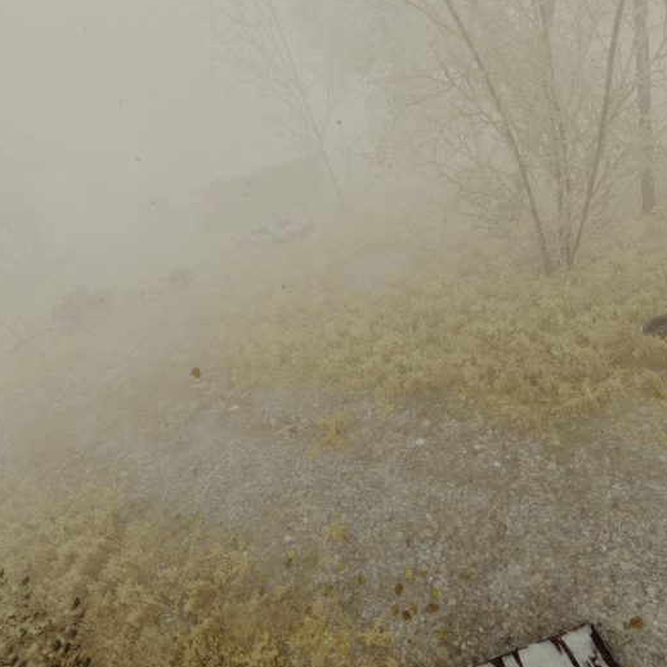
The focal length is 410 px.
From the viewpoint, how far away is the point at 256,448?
8.91 m

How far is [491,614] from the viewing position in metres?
4.90

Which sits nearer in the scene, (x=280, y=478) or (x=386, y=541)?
(x=386, y=541)

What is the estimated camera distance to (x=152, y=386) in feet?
42.1

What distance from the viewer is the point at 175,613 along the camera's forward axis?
21.2 ft

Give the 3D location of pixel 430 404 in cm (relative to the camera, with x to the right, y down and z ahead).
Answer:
(198, 144, 817)

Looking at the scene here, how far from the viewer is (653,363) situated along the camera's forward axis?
686cm

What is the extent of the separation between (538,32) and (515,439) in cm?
724

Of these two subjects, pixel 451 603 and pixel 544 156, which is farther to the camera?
pixel 544 156

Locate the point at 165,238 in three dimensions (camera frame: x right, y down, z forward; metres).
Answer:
(-11.05, -6.28, 28.38)

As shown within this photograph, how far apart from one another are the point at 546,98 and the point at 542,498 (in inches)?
308

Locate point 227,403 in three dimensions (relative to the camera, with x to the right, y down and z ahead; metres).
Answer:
(-2.66, 1.79, 10.71)

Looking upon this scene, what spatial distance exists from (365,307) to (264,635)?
787 centimetres

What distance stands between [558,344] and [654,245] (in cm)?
444

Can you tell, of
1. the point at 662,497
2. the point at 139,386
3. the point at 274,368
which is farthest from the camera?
the point at 139,386

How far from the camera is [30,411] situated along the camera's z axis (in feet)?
46.8

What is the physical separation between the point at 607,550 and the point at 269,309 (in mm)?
10718

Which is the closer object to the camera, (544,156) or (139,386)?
(544,156)

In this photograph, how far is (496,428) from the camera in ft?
23.4

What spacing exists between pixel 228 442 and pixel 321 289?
6.18m

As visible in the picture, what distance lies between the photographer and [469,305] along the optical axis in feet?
33.7

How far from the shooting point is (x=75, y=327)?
19340 millimetres

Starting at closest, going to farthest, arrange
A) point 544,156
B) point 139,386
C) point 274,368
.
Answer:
point 544,156
point 274,368
point 139,386
